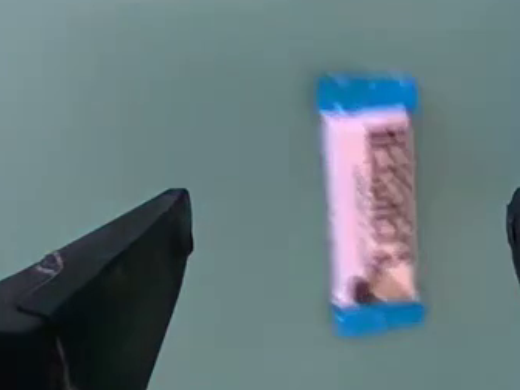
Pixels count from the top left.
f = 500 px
(1) to reach the white-and-blue bar at <371, 198> do the jaws go right? Write 1 for yes and 0 for no.
Solution: 1
